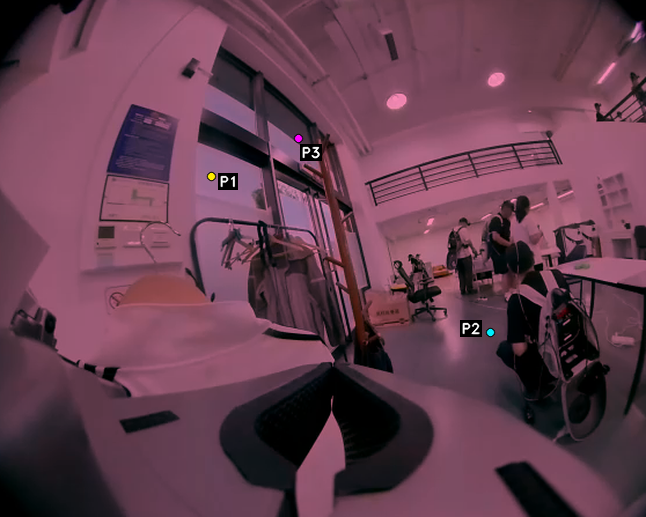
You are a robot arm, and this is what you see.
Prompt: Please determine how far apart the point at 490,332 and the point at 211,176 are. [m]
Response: approximately 3.40 metres

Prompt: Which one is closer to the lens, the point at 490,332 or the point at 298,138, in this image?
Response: the point at 490,332

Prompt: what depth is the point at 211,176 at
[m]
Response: approximately 1.25 metres

